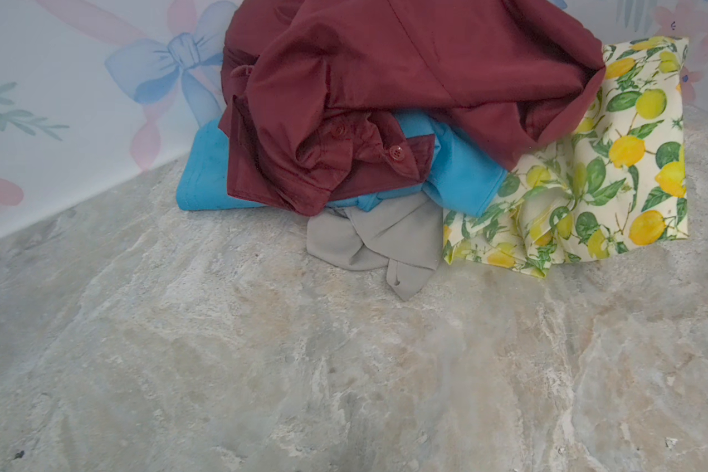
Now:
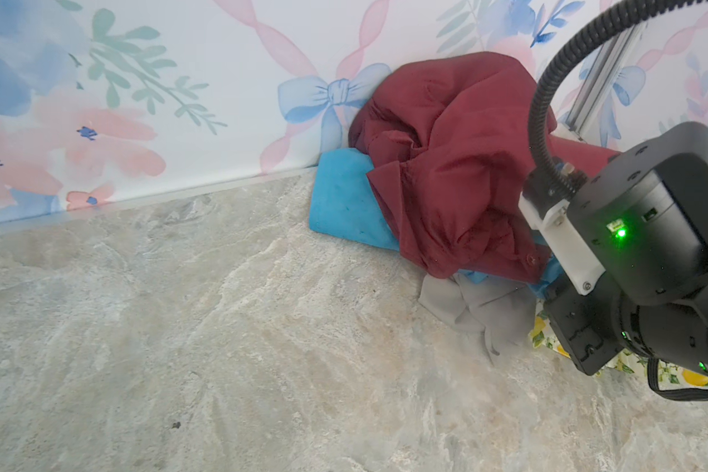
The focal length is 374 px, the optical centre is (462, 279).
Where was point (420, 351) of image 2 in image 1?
[310, 307]
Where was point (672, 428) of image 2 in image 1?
[652, 316]
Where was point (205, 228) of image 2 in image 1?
[68, 242]
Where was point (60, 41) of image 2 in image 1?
out of view
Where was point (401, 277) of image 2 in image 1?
[290, 232]
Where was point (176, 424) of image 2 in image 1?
[19, 454]
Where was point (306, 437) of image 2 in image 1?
[168, 434]
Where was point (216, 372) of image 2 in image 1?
[69, 387]
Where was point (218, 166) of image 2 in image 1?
[86, 177]
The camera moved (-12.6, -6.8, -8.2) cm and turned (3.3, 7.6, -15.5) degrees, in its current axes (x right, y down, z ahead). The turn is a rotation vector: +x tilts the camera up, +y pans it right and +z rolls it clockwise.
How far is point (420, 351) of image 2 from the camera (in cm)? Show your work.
Same point in image 1: (310, 307)
Lens distortion: small
Corrected for the turn = (310, 307) rotated by (-3.3, -7.6, 15.5) degrees = (243, 279)
Disparity in x = 243 - 420 = -177 px
Pixels from centre = 243 - 462 = -219 px
Depth = (focal length * move right - pixels from centre * move ahead) / disparity = (374 * (-12.6) - (-219) * (-8.2)) / (-177) = (-4712.4 - 1795.8) / (-177) = -6508.2 / (-177) = 36.8 cm
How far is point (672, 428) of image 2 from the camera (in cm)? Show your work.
Same point in image 1: (652, 316)
Lens distortion: small, but non-square pixels can throw off triangulation
Depth ≈ 40.1 cm
